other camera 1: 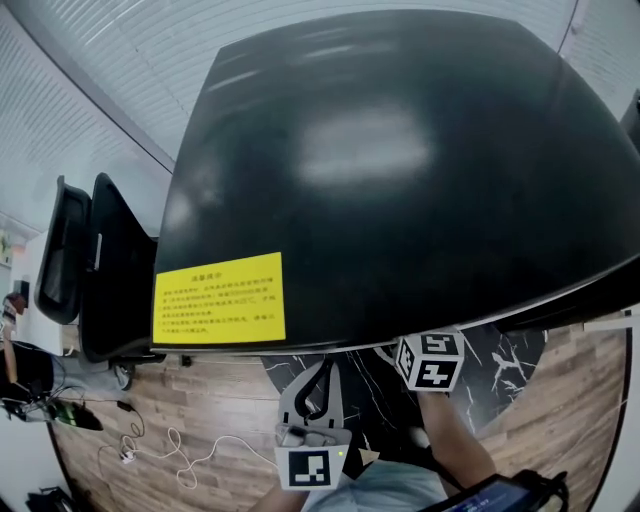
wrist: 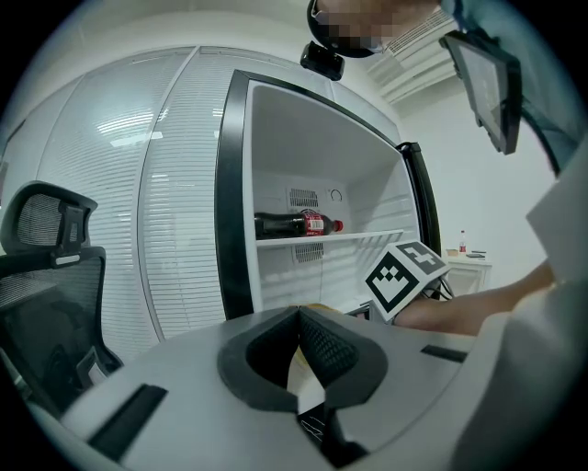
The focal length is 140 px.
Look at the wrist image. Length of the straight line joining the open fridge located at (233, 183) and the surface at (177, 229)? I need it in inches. 22.3
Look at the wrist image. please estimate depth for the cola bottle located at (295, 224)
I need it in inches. 10.8
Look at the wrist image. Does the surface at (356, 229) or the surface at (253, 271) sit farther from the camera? surface at (356, 229)
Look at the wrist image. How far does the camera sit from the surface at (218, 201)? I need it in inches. 3.6
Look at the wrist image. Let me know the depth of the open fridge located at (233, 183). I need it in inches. 3.9
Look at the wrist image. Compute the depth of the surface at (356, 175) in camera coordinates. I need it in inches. 15.1
